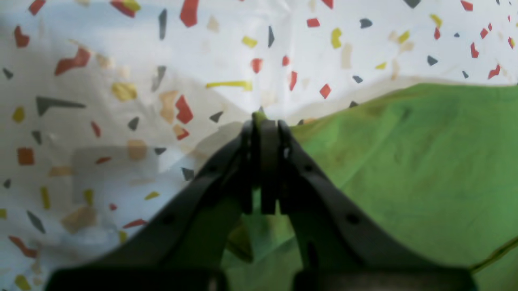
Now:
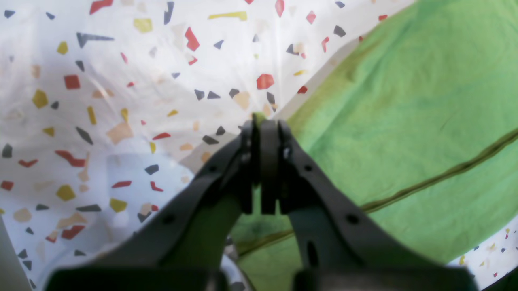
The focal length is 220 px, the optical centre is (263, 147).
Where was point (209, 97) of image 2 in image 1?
hidden
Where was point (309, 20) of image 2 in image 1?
[323, 94]
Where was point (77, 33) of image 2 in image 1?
[37, 97]
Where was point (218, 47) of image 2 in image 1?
[216, 120]
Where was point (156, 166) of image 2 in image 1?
hidden
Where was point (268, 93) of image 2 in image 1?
hidden
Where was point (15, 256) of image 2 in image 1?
out of view
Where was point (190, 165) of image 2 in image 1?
hidden
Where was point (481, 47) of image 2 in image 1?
[499, 127]
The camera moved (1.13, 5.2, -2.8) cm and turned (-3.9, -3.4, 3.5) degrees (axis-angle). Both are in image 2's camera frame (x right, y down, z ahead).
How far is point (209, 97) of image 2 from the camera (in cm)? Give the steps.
Match in image 1: hidden, so can't triangulate
Depth ≈ 17.5 cm
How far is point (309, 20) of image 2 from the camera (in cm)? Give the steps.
Match in image 1: (323, 94)
Lens distortion: small
Corrected for the turn = (323, 94) rotated by (3.9, 3.4, -3.5) degrees = (335, 73)
Disparity in y = 73 - 20 = 53 px
Pixels from centre = 73 - 147 = -74 px
Depth = (focal length · move down - pixels from centre · move ahead) / disparity = (220 · 5.2 - (-74) · (-2.8)) / 53 = (1144 - 207.2) / 53 = 936.8 / 53 = 17.7 cm
